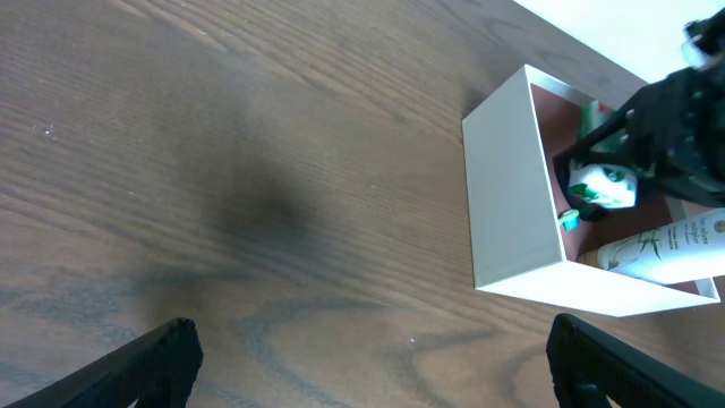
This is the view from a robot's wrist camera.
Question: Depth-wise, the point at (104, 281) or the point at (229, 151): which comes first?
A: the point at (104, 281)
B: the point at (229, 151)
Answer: A

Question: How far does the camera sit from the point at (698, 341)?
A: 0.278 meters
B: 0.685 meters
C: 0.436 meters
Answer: C

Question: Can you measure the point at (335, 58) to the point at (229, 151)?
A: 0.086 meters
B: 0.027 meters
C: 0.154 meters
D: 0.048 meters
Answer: C

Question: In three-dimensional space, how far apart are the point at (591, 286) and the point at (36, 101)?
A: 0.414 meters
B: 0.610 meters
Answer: A

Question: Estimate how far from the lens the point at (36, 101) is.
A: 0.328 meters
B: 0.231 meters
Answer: B

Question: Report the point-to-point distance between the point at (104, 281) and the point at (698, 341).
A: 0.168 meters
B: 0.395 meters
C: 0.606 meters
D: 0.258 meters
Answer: C

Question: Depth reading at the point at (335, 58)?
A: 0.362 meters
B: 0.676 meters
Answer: A

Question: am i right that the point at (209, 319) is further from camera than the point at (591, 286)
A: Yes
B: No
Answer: B

